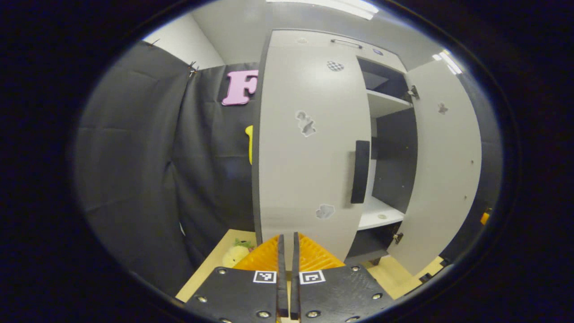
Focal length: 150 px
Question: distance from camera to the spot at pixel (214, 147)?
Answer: 80.1 cm.

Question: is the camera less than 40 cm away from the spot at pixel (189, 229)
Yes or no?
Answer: No.

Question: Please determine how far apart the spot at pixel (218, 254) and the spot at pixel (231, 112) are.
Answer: 86.6 cm.

